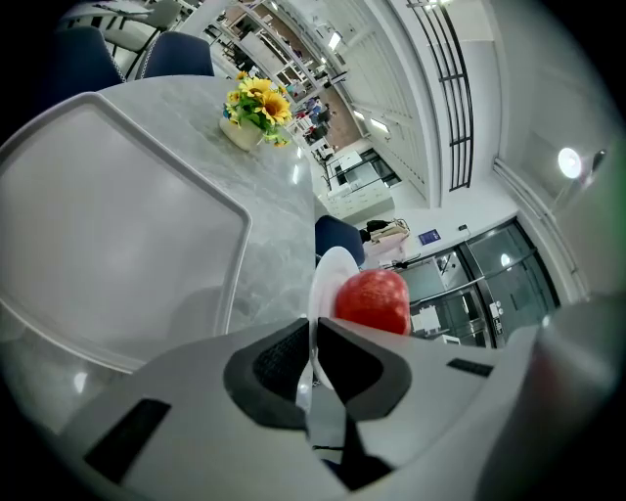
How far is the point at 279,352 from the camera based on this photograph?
73mm

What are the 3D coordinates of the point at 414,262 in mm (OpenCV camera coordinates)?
(2196, 297, 2826)

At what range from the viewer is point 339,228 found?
85.0 centimetres

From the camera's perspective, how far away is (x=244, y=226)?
24.4cm

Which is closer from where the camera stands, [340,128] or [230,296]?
[230,296]

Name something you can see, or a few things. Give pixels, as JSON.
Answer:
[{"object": "plate", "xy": [328, 272]}]

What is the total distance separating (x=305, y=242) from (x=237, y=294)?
0.27 meters

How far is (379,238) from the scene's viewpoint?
9.789ft

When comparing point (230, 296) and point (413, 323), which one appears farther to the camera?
point (413, 323)

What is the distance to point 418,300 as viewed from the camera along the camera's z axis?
2.59 metres

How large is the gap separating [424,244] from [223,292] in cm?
361.0

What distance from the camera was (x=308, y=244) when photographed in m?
0.46

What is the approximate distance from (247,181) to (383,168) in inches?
218.62

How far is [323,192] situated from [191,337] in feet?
15.81

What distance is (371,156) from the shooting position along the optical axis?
194.95 inches

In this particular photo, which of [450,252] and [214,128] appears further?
[450,252]

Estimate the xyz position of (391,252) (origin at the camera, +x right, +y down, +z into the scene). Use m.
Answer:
(1.715, 0.086, 2.983)

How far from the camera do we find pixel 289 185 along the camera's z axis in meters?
0.49
